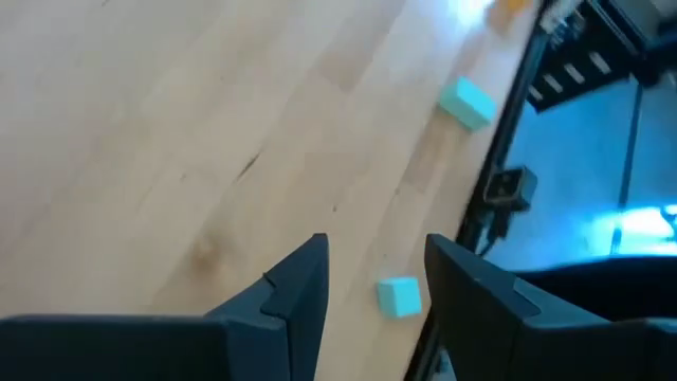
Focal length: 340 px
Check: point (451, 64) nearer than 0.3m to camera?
No

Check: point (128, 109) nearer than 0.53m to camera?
Yes

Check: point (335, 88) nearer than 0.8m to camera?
Yes

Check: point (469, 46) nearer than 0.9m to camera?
Yes

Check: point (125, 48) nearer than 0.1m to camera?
No

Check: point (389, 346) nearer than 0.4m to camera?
Yes

